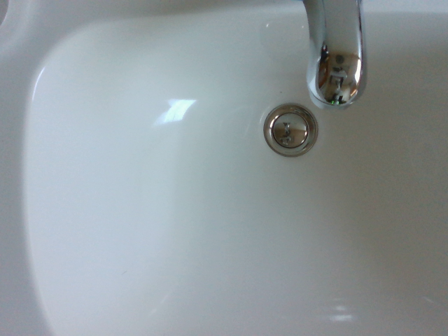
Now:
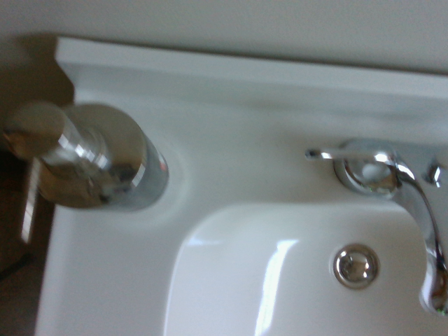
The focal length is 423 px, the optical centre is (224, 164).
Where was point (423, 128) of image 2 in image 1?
out of view
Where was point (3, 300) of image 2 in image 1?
out of view
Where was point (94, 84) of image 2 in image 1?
out of view
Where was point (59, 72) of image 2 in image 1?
out of view
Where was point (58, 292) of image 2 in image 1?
out of view
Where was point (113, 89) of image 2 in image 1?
out of view
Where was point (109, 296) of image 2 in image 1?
out of view
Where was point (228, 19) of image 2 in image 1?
out of view
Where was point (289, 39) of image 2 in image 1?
out of view
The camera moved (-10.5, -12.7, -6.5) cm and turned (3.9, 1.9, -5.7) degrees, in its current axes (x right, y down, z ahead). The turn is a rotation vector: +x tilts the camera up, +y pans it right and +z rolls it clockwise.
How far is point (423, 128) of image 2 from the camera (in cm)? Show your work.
Match in image 1: out of view, so can't triangulate
Depth by eye: about 37.6 cm
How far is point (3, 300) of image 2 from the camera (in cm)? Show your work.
Match in image 1: out of view, so can't triangulate
Depth by eye: about 114.6 cm
